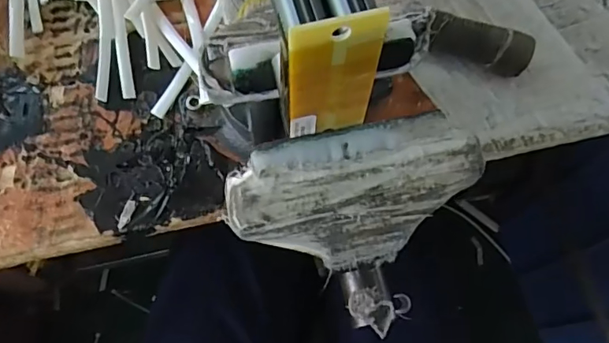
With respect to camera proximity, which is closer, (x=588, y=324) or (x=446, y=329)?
(x=588, y=324)

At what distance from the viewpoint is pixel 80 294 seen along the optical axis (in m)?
1.02

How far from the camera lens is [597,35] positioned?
40.2 cm

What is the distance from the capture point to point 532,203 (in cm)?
106.7

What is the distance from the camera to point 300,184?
0.20 metres

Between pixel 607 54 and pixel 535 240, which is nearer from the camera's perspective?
pixel 607 54

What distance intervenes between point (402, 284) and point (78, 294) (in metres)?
0.75

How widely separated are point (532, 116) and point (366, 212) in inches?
8.70

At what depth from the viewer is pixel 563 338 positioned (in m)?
1.03

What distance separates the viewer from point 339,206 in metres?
0.20

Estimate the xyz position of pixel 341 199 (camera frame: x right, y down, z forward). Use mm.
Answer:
(15, 11, 203)

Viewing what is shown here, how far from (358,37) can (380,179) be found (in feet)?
0.22

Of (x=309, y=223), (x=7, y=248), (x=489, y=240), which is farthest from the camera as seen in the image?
(x=489, y=240)

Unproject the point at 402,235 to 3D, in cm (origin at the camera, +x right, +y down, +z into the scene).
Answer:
(4.2, 2.7, 21.7)

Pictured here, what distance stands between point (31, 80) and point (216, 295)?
22.1 cm

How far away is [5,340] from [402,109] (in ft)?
2.61

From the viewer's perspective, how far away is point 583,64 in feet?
1.28

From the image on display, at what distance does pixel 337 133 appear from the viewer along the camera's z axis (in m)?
0.21

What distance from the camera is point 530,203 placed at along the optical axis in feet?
3.52

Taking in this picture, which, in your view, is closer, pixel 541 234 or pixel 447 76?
pixel 447 76

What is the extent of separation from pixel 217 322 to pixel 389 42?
0.970 feet

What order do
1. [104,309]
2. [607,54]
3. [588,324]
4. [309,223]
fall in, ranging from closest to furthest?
[309,223] < [607,54] < [588,324] < [104,309]

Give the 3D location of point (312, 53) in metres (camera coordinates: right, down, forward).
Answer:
(0.002, -0.036, 0.157)
